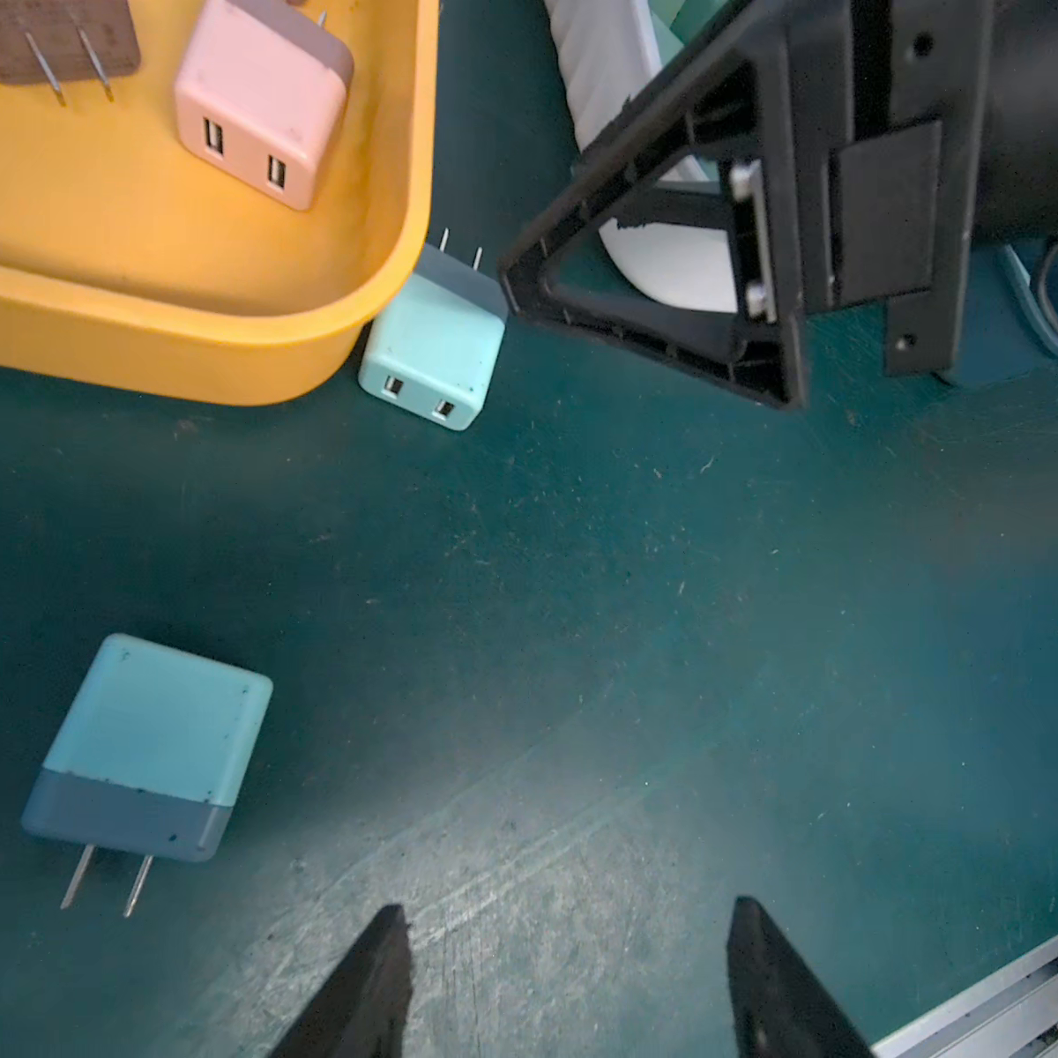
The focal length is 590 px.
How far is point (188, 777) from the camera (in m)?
0.14
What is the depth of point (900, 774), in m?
0.29
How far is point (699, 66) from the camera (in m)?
0.11
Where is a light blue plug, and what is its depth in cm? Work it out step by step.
Location: (431, 354)
Endpoints: (406, 410), (471, 268)
Size in the image = √((471 - 406)² + (410 - 268)²) = 156 px
Physical size ≈ 4.9 cm
Distance from the camera = focal length × physical size / size in the image = 590 × 4.9 / 156 = 18.5 cm
